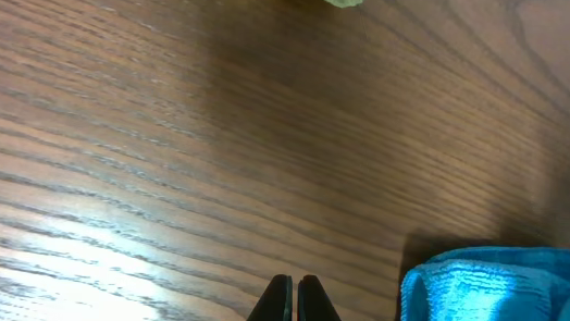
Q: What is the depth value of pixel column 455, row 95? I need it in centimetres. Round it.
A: 23 centimetres from the camera.
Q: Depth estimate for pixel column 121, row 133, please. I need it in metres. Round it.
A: Roughly 0.18 metres from the viewpoint.
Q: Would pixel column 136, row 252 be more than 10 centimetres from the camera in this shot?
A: Yes
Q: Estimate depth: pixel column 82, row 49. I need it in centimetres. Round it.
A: Pixel column 82, row 49 sits about 17 centimetres away.
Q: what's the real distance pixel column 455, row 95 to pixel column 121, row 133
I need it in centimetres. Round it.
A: Roughly 20 centimetres.
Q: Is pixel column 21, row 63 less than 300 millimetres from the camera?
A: Yes
